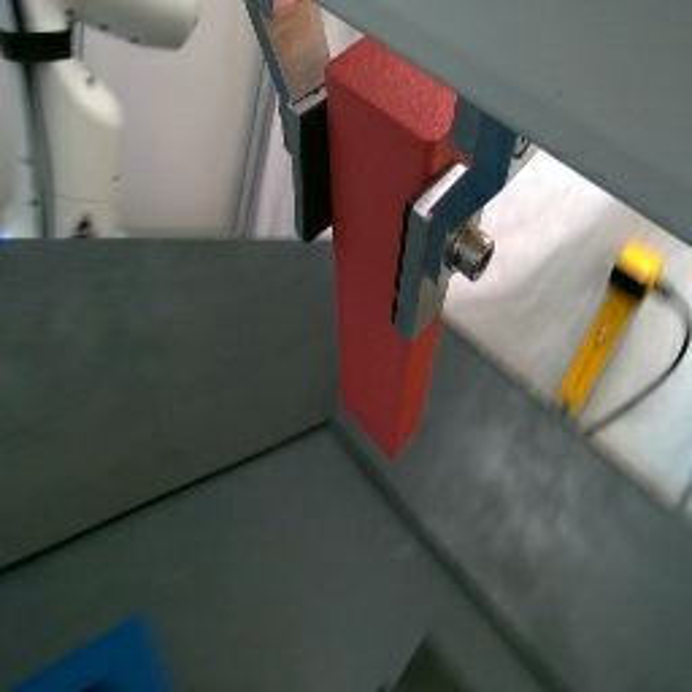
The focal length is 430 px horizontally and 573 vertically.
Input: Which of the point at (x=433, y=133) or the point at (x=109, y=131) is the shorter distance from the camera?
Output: the point at (x=433, y=133)
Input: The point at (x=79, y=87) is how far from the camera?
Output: 47.1 centimeters
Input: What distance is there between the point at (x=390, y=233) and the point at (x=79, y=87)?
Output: 49.4 centimeters
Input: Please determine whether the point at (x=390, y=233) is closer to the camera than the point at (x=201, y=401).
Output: yes
